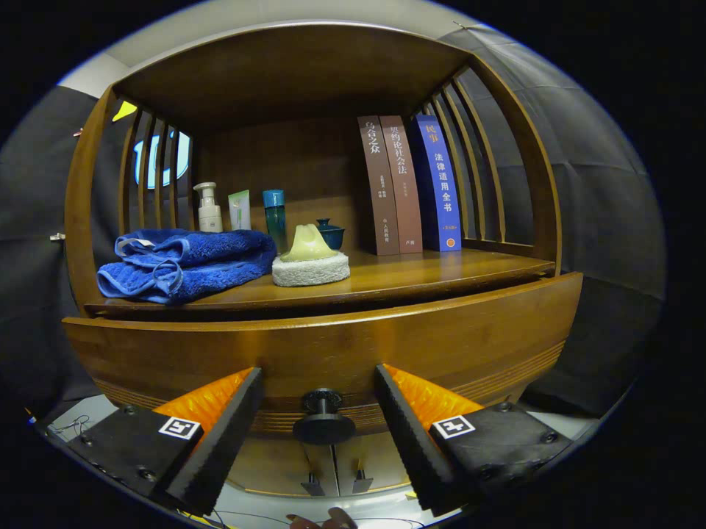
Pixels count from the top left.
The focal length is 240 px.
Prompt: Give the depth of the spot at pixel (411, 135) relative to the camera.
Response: 13.6in

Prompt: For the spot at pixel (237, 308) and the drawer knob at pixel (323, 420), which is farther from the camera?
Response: The spot at pixel (237, 308)

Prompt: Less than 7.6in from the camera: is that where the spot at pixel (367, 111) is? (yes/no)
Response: No

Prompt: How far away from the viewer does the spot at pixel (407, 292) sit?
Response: 6.8in

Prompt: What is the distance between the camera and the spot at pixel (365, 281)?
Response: 7.9in

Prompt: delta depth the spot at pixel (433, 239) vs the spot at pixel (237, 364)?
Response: 9.8in

